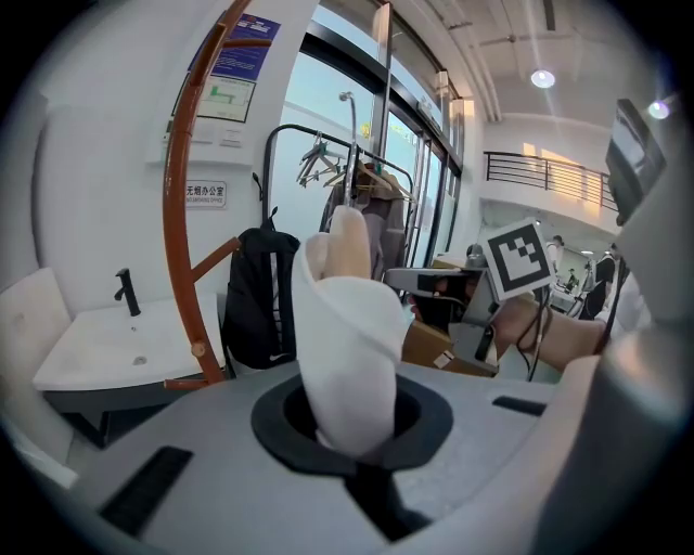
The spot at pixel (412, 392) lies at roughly 0.06 m from the camera.
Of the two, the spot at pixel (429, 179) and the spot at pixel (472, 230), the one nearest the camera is the spot at pixel (429, 179).
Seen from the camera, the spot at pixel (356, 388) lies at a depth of 0.06 m.
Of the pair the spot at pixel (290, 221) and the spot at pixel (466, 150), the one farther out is the spot at pixel (466, 150).
